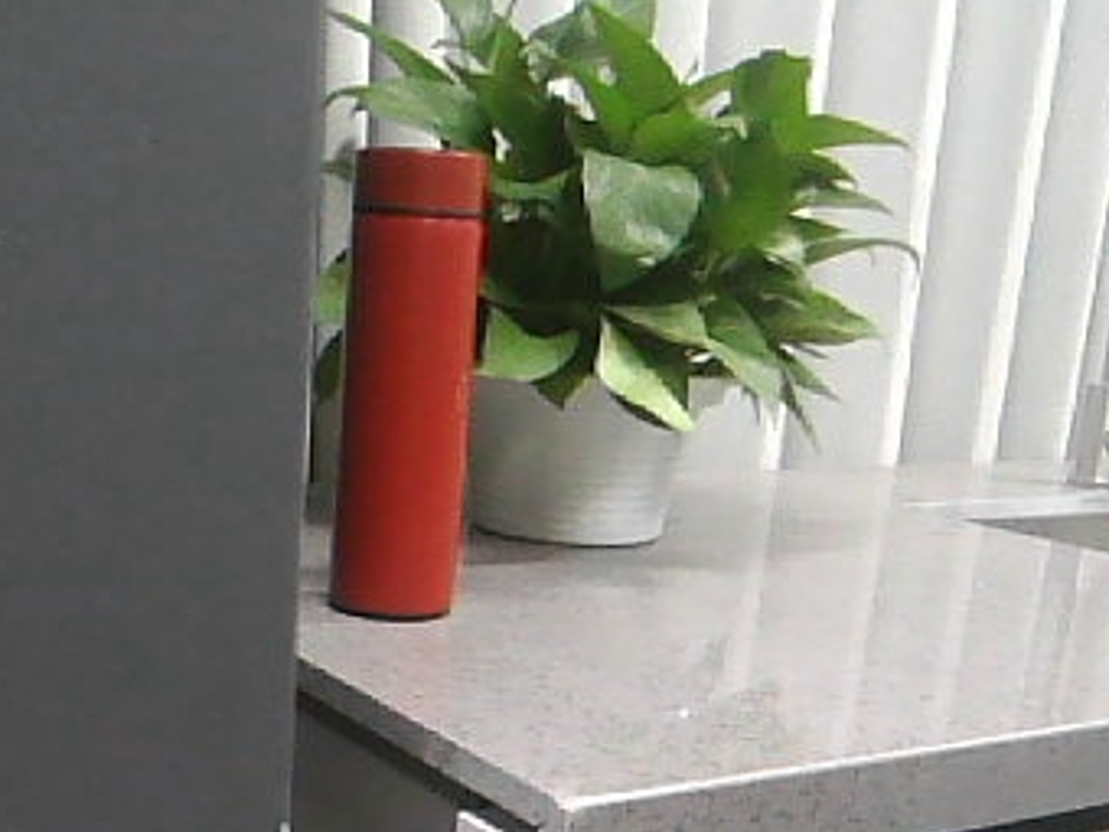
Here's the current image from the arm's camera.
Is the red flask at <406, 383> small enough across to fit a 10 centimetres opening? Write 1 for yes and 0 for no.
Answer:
1
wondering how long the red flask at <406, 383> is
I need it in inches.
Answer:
9.9 inches.
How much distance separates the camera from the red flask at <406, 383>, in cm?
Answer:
85.8 centimetres.
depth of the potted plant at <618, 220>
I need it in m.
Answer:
0.969 metres.
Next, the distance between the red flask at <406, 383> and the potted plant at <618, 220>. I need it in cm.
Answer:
20.8 centimetres.
